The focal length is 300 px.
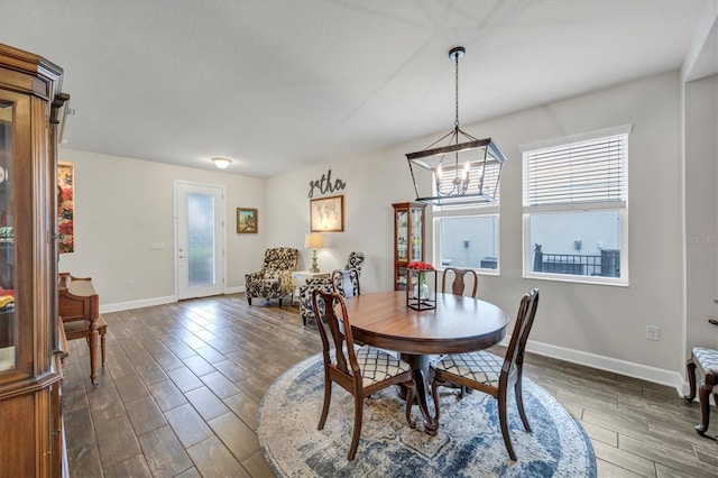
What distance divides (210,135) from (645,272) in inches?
203

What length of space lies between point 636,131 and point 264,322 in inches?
190

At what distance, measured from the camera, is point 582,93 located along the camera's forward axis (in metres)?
3.00

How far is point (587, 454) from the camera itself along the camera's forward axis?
5.88ft

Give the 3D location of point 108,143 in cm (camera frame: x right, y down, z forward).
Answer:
(-370, -141, 448)

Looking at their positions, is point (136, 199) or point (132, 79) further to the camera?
point (136, 199)

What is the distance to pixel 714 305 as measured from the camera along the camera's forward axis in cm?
237

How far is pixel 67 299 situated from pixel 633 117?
204 inches

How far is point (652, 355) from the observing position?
2.73 metres

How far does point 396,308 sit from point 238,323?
295 cm

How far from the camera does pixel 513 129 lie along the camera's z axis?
137 inches

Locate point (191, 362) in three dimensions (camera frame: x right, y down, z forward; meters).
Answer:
(-1.70, 1.26, 3.09)

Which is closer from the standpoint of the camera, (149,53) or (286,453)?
(286,453)

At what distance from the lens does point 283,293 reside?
18.4 feet

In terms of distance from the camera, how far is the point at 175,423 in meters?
2.12

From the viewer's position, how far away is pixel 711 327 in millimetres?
2365

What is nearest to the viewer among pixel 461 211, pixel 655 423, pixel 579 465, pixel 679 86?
pixel 579 465

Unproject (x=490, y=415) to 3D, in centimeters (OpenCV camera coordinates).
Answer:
(94, 126, 217)

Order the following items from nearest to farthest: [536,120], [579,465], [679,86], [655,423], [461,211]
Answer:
[579,465]
[655,423]
[679,86]
[536,120]
[461,211]

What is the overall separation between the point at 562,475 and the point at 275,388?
2024 millimetres

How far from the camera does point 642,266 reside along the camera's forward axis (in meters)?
2.77

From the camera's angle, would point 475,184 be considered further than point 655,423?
Yes

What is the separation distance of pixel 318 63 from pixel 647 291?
3513 mm
